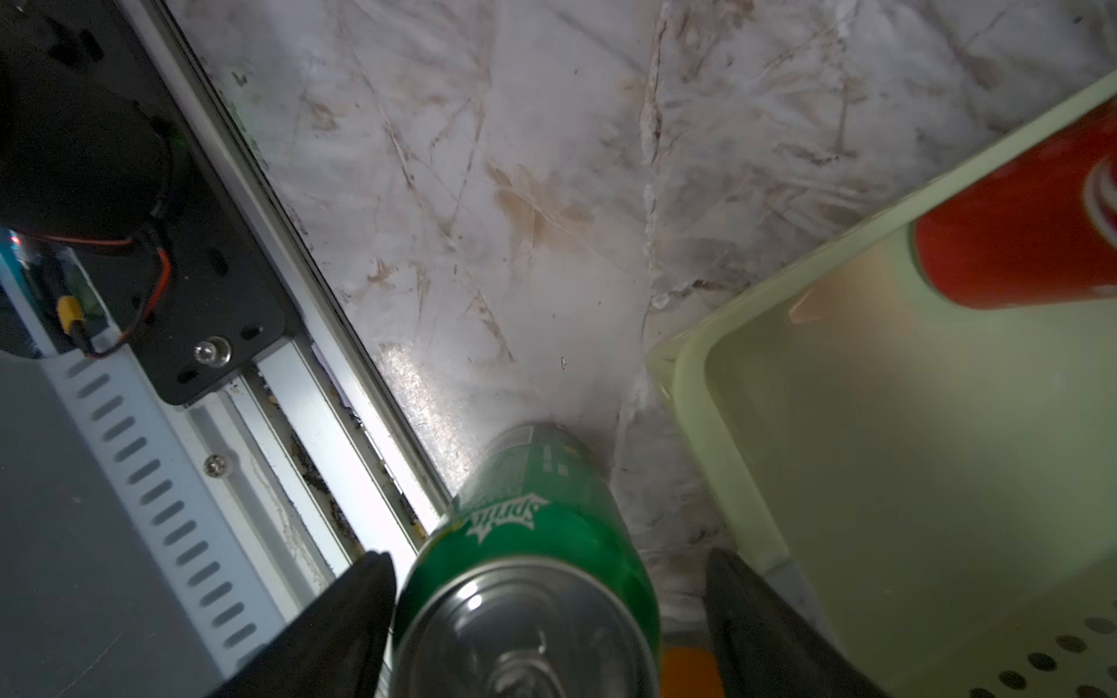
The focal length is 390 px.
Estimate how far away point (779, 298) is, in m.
0.108
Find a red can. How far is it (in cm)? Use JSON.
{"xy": [979, 263], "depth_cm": 16.4}
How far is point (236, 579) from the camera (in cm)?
19.1
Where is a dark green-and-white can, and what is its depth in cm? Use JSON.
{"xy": [525, 612], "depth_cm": 8.0}
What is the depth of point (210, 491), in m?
0.191
